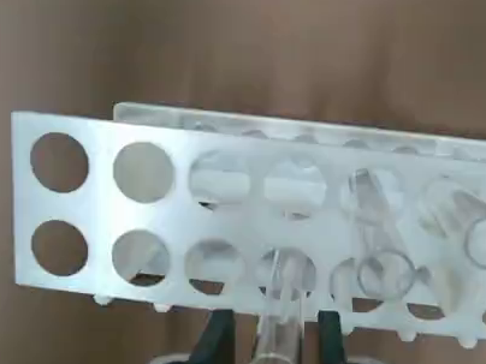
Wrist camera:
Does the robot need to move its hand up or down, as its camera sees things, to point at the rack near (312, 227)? Go up.
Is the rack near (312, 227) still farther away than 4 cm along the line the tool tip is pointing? no
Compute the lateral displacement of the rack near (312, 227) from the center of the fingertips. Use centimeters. That's 1.2 cm to the right.
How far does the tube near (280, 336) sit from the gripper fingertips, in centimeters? 1.8 cm away.
